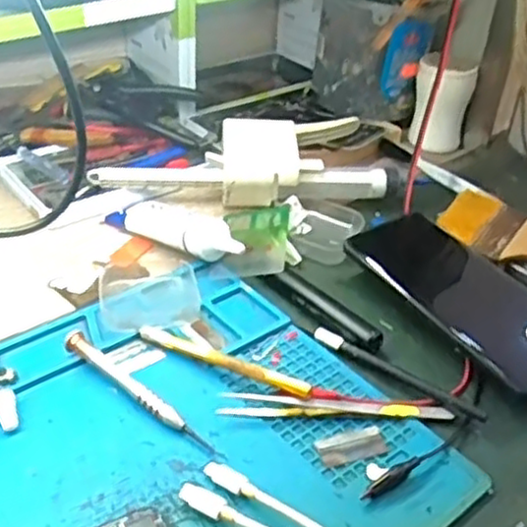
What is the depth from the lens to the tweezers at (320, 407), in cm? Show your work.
Edges: (223, 397), (447, 410)
Real size across the view: about 12.9 cm
Apparent size = sqrt((447 - 223)^2 + (410 - 397)^2) = 224 px
Focal length: about 730 px
Depth = focal length * real size / apparent size = 730 * 12.9 / 224 = 42.0 cm
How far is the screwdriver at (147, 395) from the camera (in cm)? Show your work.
Edges: (67, 334), (211, 452)
Real size across the view: about 10.6 cm
Apparent size = sqrt((211 - 67)^2 + (452 - 334)^2) = 186 px
Depth = focal length * real size / apparent size = 730 * 10.6 / 186 = 41.6 cm
